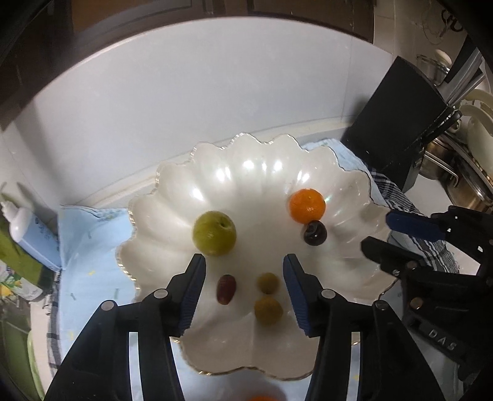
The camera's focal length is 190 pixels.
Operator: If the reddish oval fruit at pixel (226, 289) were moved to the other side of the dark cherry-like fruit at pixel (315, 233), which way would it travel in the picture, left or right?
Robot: right
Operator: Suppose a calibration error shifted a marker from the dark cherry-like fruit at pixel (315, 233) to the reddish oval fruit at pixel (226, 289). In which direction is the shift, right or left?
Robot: left
